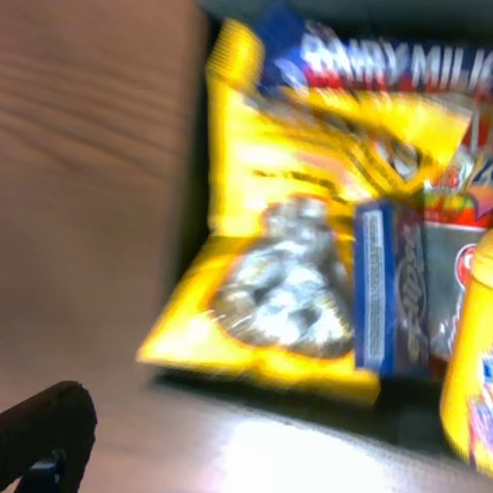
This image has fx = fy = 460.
Q1. State the lateral offset of the blue wrapper at <431, 63> with respect to the gripper tips. If something is missing from the image, reply unknown.
A1. right by 0.047 m

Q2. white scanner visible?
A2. no

Q3. Find a yellow packet. Give the pixel, then the depth in metres. If something is missing from the image, reply unknown.
A3. <275, 281>, 0.206 m

